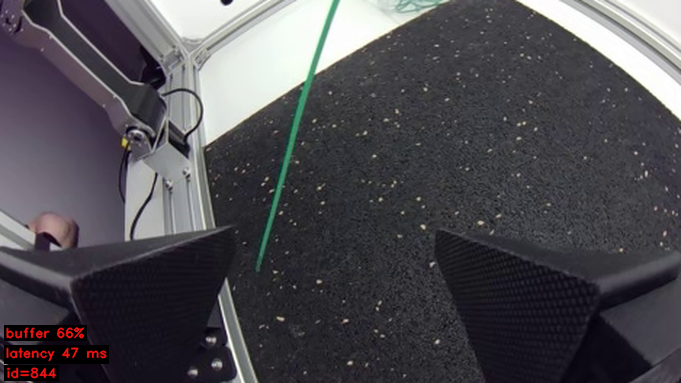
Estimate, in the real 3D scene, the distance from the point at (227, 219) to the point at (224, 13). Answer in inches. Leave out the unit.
22.5

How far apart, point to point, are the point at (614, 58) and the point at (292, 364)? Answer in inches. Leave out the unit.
22.6

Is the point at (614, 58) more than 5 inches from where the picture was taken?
yes

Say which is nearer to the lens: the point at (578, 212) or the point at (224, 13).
point at (578, 212)

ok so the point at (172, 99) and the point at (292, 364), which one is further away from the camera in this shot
point at (172, 99)

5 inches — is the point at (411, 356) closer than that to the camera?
no

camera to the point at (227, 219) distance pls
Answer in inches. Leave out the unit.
17.2

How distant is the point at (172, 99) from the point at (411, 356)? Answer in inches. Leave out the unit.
26.0

